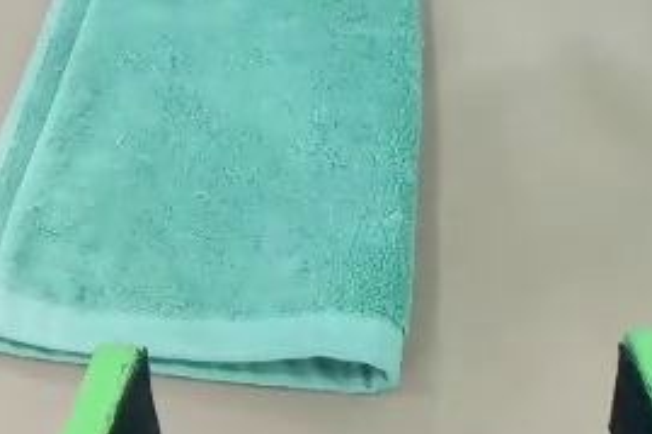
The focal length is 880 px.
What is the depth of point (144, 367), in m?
0.135
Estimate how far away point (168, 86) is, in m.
0.393
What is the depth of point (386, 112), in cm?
39.7
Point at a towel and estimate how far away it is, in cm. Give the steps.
Position in the image: (229, 95)
Edges: (28, 67), (420, 118)
Apparent size = sqrt((420 - 28)^2 + (118 - 67)^2) = 395 px
Real size: about 18.4 cm
Distance from the camera = focal length * real size / apparent size = 880 * 18.4 / 395 = 41.0 cm
